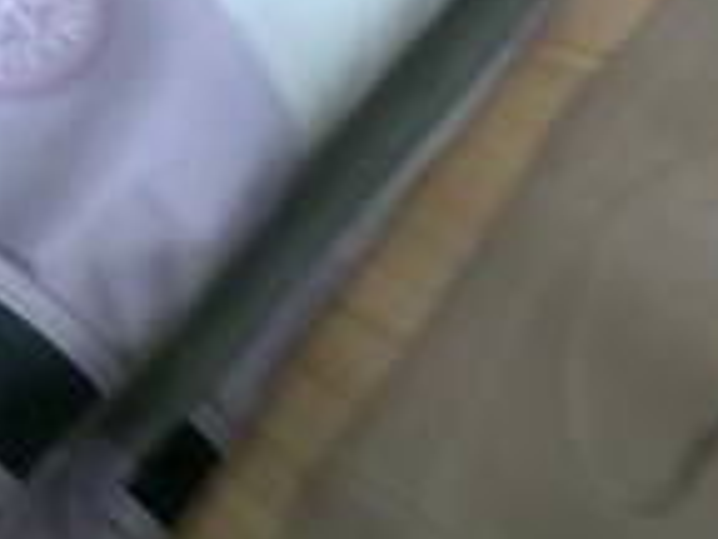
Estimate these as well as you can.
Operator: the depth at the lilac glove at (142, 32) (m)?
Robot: 0.165
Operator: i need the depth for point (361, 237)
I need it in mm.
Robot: 211
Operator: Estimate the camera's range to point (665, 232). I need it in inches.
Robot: 8.3
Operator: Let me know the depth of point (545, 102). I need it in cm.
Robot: 24.3
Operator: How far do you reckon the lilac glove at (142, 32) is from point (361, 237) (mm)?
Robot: 65
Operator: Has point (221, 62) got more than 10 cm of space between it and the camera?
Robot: yes
